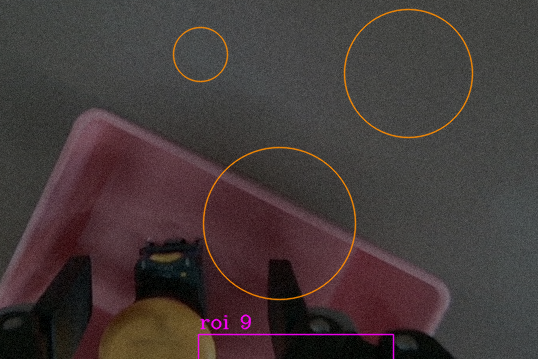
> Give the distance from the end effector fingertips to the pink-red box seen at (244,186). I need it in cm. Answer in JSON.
{"answer_cm": 4.3}
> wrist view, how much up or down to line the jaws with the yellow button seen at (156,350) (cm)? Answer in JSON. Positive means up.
{"up_cm": -1.3}
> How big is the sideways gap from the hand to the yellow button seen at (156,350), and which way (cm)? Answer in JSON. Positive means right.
{"right_cm": -0.7}
